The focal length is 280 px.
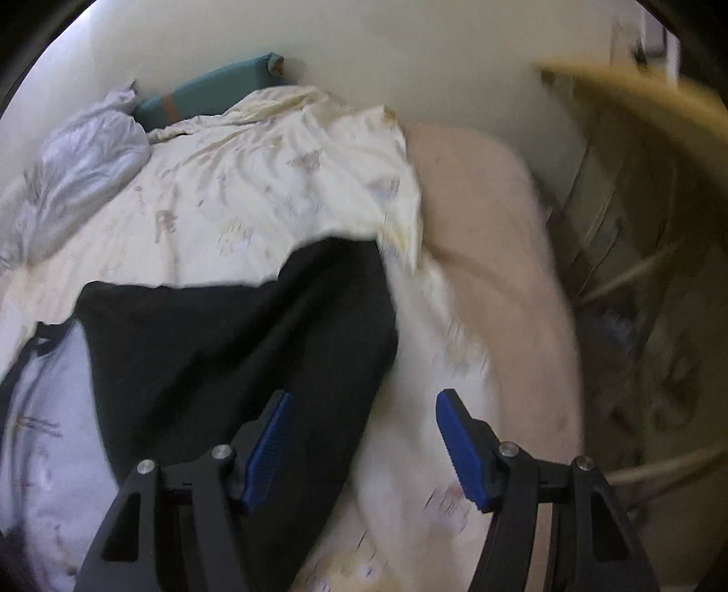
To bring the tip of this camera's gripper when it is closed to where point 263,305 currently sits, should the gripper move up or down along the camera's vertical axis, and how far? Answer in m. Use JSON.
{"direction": "up", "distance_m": 0.044}

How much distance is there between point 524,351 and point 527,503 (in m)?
0.128

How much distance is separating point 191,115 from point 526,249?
1.028 meters

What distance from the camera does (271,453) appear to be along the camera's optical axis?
0.081 m

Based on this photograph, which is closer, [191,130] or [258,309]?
[258,309]

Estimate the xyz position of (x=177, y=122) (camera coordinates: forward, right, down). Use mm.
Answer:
(636, -653, -682)

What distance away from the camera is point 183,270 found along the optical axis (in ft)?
0.736

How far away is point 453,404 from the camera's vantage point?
3.80 inches

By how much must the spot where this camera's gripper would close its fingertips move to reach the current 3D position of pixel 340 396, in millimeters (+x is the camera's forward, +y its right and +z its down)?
(19, -14, 6)

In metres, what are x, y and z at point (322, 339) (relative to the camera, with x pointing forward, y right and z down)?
(0.173, -0.026, 0.014)

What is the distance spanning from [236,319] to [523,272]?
21.7 centimetres

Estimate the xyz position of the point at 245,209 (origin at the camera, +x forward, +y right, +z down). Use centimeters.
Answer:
(26.6, -12.8, -11.5)

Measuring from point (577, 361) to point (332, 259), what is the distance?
0.197m

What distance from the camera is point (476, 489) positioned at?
2.49 inches

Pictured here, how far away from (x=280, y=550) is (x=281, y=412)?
0.282 feet

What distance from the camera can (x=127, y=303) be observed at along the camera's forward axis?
208mm

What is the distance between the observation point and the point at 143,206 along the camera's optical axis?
1.091 ft

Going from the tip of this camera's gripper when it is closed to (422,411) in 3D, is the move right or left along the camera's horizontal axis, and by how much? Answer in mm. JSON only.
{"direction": "right", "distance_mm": 31}

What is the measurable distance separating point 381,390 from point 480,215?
0.624 ft

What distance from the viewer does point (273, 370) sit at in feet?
0.525

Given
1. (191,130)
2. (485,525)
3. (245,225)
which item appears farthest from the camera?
(191,130)

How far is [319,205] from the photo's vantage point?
0.825 ft

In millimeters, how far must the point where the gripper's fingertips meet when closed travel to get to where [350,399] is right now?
21

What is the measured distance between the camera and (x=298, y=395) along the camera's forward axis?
15.1 cm

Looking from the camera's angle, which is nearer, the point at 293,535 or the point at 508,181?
the point at 293,535

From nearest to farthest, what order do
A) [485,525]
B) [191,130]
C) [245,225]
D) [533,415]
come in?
[485,525] < [533,415] < [245,225] < [191,130]

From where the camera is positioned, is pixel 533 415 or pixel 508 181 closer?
pixel 533 415
